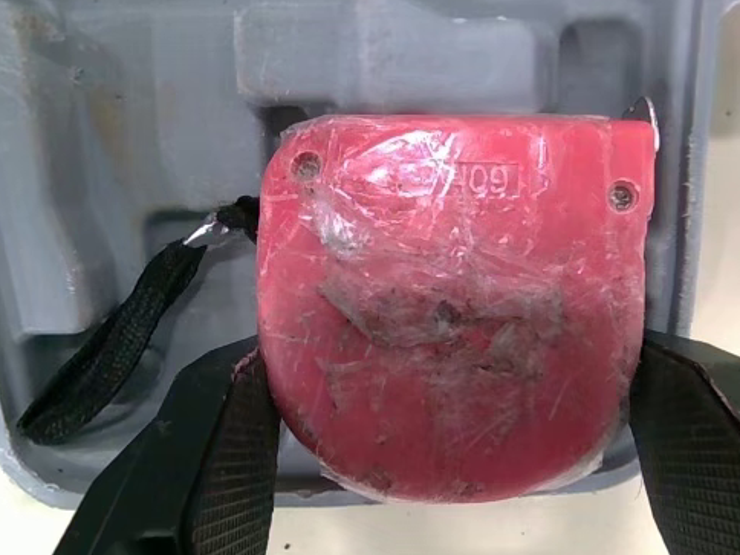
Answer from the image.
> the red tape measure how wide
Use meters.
The red tape measure: about 0.057 m.
